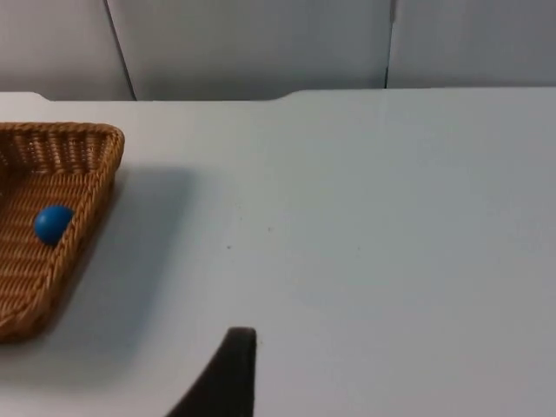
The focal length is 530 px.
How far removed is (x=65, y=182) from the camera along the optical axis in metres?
0.656

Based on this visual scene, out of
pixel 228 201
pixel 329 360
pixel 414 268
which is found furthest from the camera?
pixel 228 201

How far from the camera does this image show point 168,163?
0.684 meters

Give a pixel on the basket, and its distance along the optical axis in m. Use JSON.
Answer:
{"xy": [82, 229], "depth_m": 0.512}

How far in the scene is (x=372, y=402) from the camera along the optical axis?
1.414ft

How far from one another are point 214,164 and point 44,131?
20.3 centimetres

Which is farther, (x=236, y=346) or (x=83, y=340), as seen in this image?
(x=83, y=340)

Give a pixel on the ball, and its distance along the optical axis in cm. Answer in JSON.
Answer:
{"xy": [52, 222], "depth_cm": 56.4}

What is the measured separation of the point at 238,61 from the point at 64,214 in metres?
0.384

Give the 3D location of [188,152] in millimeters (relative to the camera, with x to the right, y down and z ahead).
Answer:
(-117, -95, 703)

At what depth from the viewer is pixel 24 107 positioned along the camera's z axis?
0.803m

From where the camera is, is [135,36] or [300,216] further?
[135,36]

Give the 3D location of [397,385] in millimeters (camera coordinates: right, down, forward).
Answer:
(100, 134, 441)

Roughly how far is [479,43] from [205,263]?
0.521 metres

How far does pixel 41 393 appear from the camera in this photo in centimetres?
45.0

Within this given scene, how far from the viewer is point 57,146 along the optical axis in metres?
0.648

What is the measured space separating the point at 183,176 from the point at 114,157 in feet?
0.298

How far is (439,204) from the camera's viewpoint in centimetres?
60.6

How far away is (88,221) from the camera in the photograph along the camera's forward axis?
0.532 metres
